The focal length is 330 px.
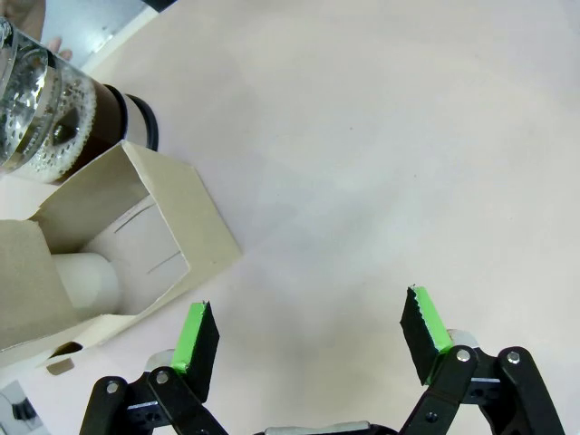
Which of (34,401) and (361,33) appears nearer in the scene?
(361,33)

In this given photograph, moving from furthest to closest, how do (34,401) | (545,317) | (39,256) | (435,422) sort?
(34,401) → (545,317) → (39,256) → (435,422)

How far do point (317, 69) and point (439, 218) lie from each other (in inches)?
5.94

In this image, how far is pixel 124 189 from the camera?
0.23m

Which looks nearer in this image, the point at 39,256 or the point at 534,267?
the point at 39,256

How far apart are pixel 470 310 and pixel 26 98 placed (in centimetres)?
33.8

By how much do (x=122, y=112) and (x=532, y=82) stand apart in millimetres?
352

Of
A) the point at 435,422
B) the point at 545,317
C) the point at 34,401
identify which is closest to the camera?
the point at 435,422

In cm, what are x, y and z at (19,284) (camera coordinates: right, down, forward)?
(-14.7, 3.4, 13.3)

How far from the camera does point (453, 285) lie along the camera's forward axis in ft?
0.73

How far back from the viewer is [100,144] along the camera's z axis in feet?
0.68

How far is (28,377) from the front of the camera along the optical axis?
0.28m

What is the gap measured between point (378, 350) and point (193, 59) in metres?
0.29

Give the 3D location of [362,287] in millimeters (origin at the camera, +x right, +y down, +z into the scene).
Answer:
(53, 48, 232)

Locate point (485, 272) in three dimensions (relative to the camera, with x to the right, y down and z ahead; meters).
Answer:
(0.149, 0.038, 0.219)

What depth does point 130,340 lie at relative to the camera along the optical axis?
256mm

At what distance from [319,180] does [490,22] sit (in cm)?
22.8

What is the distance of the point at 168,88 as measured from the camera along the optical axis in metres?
0.26

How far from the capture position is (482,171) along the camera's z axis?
223mm

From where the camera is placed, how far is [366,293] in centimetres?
23.2

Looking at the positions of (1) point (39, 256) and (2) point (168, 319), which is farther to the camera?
(2) point (168, 319)

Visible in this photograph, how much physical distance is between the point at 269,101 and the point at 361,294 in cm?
16.4

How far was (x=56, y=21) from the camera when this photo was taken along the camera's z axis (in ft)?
4.34
